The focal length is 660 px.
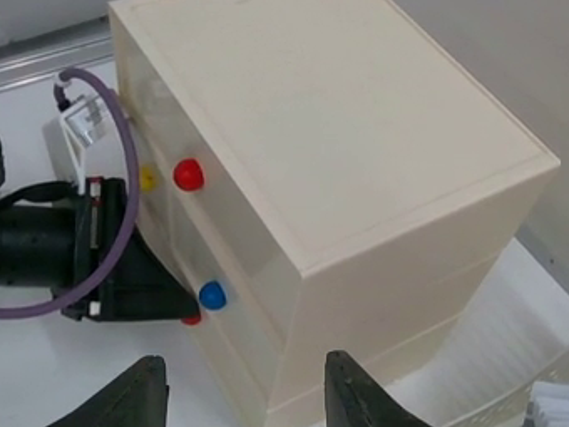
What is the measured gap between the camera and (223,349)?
47.0cm

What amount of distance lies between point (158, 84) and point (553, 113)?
378mm

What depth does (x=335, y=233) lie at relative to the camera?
0.320 meters

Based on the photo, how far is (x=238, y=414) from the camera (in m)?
0.497

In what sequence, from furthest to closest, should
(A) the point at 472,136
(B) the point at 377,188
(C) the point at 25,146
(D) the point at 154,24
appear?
(C) the point at 25,146
(D) the point at 154,24
(A) the point at 472,136
(B) the point at 377,188

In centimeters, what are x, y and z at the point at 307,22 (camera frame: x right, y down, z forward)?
(1.4, -11.7, 42.4)

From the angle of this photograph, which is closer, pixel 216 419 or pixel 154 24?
pixel 154 24

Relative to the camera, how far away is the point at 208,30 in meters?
0.408

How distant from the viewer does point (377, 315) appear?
1.282 ft

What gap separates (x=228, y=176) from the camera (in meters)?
0.341

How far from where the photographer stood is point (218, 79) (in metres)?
0.381

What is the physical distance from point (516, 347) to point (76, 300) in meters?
0.376

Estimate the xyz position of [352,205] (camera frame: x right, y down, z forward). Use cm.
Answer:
(3.3, -0.4, 33.2)

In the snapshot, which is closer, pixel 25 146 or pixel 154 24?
pixel 154 24

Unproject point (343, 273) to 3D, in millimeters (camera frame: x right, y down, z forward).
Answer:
(29, 30, 322)

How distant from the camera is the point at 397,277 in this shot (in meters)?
0.362

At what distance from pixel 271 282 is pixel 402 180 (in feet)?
0.280

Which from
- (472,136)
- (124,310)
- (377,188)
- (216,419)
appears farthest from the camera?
(216,419)

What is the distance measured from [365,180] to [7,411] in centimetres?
33.1

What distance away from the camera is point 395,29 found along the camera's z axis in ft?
1.403

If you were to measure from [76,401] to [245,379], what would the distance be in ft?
0.473

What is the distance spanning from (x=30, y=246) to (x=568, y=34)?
17.88 inches
